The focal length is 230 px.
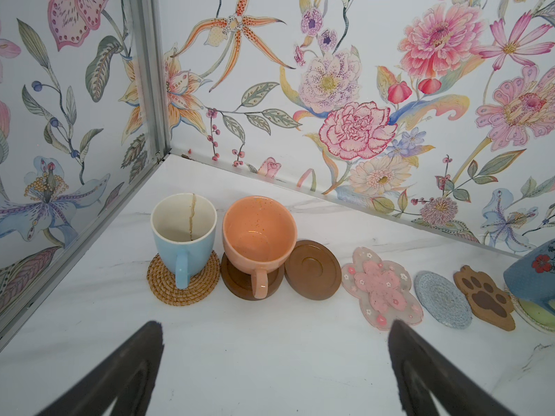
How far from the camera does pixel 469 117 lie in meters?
0.469

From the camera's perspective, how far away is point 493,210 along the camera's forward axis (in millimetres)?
595

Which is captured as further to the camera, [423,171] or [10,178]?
[423,171]

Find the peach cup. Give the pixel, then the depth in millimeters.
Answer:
(258, 234), 433 millimeters

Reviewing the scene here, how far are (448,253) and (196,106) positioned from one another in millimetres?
671

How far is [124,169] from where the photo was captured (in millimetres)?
501

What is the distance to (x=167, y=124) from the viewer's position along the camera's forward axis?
554 millimetres

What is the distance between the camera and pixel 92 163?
16.20 inches

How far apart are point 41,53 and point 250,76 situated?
31.2cm

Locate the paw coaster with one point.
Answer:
[486,297]

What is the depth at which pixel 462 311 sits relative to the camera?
0.448 metres

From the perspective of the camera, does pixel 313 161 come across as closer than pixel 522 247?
Yes

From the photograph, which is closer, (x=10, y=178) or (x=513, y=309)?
(x=10, y=178)

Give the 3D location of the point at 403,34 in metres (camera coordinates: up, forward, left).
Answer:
(0.280, 0.399, -0.218)

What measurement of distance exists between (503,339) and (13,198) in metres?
0.804

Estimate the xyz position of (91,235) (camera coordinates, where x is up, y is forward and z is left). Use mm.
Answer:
(-47, 433, 348)

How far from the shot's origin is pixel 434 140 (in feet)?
1.661

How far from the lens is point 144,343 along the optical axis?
8.4 centimetres

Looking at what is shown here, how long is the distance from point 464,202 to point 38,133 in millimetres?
846
